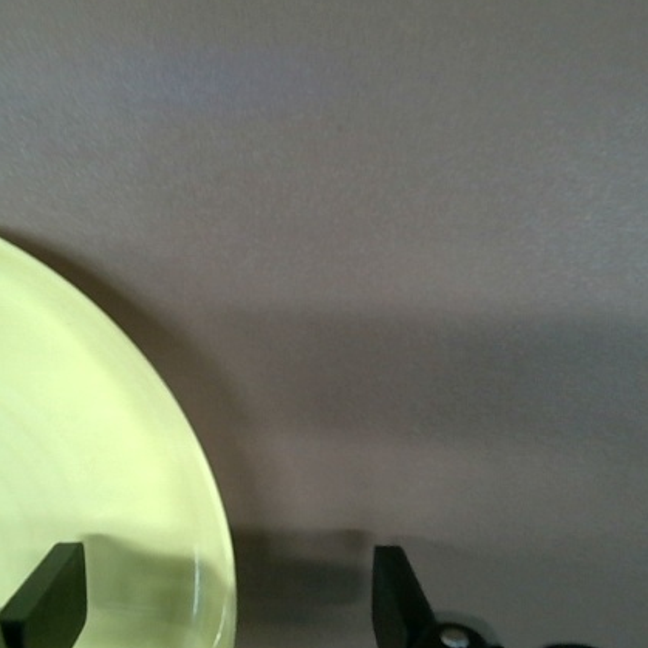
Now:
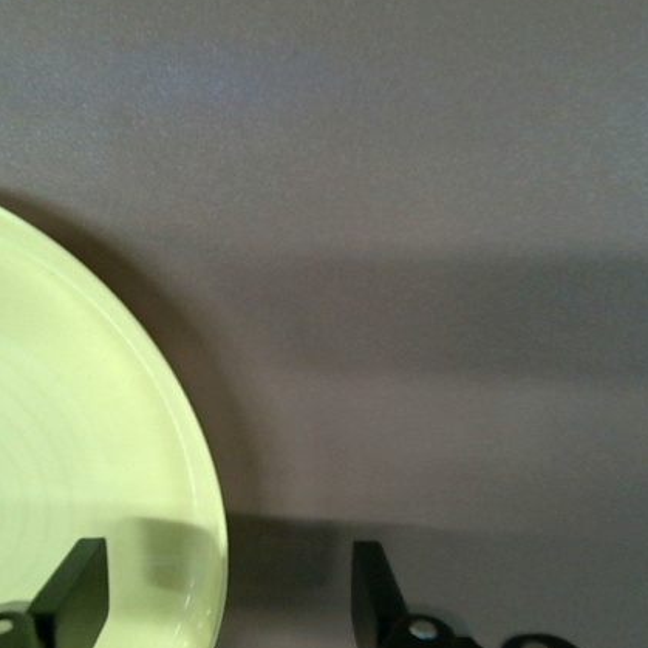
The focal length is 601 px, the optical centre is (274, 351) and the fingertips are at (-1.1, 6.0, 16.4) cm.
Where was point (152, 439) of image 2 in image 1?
[151, 465]
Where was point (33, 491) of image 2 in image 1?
[13, 521]
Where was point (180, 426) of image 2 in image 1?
[185, 454]
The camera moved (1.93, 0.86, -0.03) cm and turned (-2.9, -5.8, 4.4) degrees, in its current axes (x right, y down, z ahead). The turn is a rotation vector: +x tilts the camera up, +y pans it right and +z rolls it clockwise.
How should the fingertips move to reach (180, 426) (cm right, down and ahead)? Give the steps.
Same point in image 1: (185, 454)
Lens distortion: small
Without the rotation = (185, 454) rotated by (2.9, 5.8, -4.4) degrees = (254, 426)
Shift in x = 254 - 180 = 74 px
Pixels from centre = 254 - 274 = -20 px
Depth = (focal length * move right - pixels from centre * move ahead) / shift = (601 * 1.93 - (-20) * (-0.03)) / 74 = (1159.93 - 0.6) / 74 = 1159.33 / 74 = 15.7 cm
Right of the camera = (x - centre x) * depth / focal length = (180 - 274) * 15.7 / 601 = -2.5 cm
Down from the camera = (y - centre y) * depth / focal length = (426 - 351) * 15.7 / 601 = 2.0 cm
From the fingertips = (right, down, depth) - fingertips = (-2.5, 2.0, 15.7) - (-1.1, 6.0, 16.4) = (-1.4, -4.0, -0.7) cm
If I closed now, would that point be between the fingertips? no
